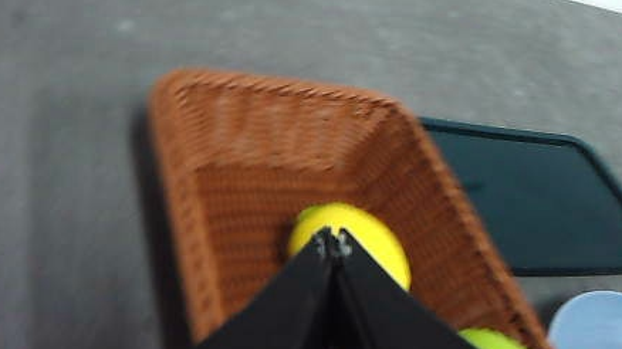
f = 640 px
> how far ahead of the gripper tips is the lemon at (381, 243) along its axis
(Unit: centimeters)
21 cm
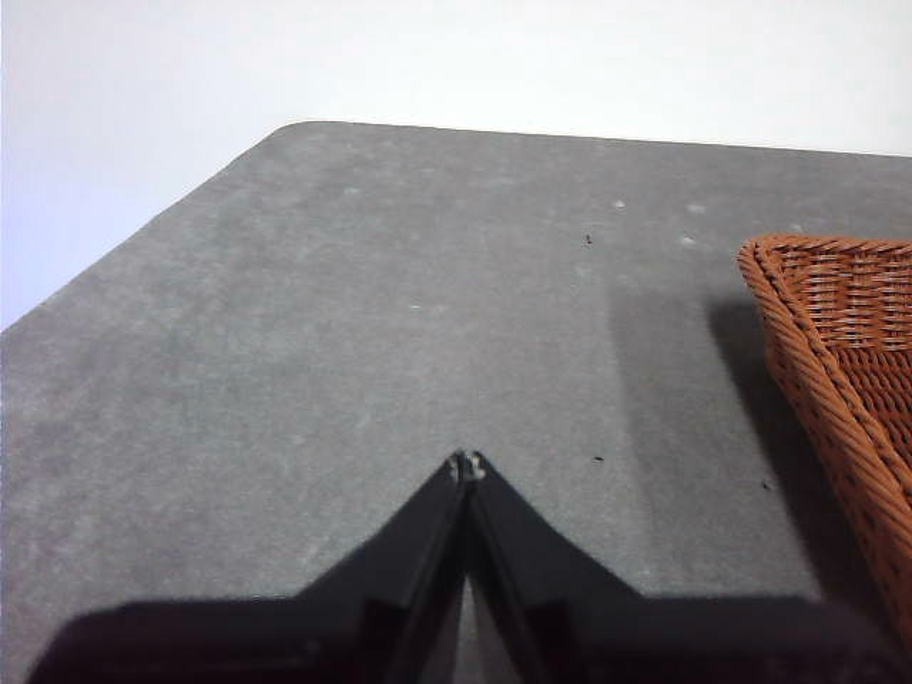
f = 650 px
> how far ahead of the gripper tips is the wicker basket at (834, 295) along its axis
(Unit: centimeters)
24 cm
